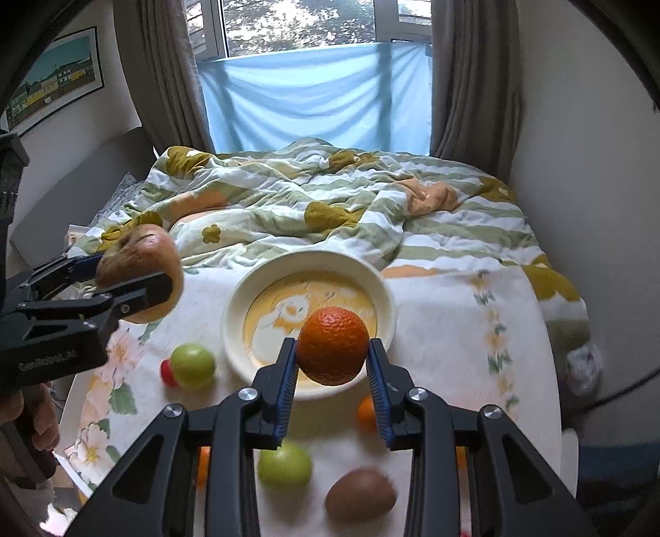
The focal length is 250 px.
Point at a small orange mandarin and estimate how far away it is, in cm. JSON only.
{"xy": [332, 345], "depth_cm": 10.4}
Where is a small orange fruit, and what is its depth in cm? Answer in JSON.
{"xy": [366, 411], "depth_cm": 20.6}
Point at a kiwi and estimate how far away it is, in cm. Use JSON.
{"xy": [360, 495], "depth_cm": 14.8}
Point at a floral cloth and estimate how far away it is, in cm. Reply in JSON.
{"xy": [454, 331], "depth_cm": 28.2}
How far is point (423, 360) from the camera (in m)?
0.263
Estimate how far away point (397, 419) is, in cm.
7.0
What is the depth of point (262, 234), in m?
0.727
